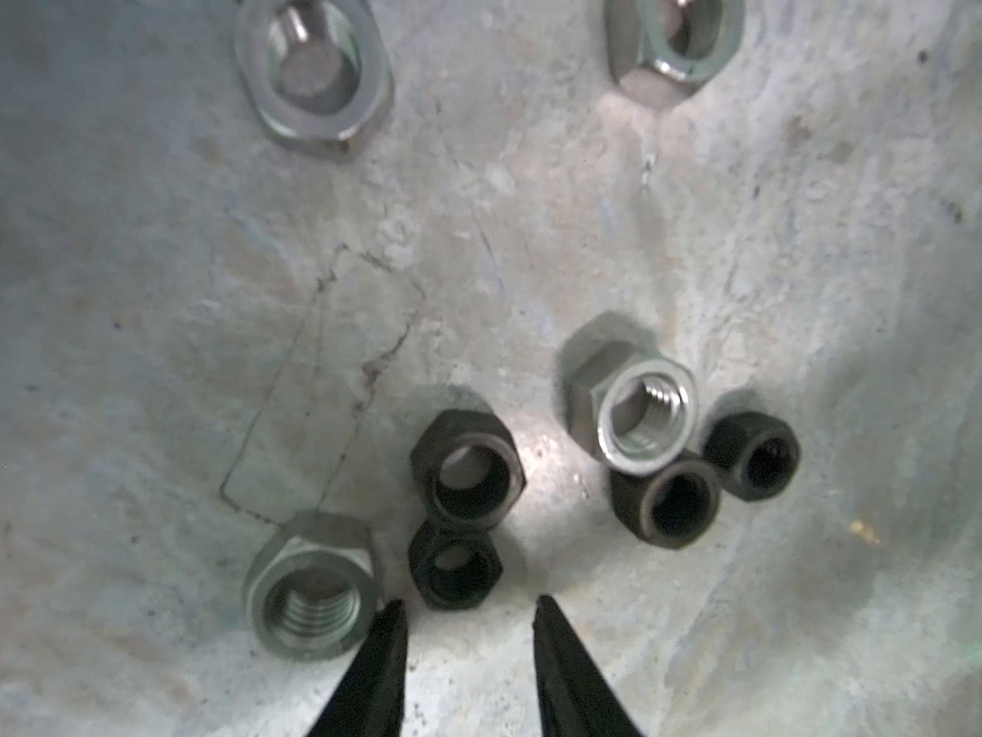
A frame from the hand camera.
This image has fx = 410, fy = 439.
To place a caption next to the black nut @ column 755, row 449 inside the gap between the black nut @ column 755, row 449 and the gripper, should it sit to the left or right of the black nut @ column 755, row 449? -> left
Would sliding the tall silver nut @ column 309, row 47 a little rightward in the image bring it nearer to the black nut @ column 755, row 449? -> yes
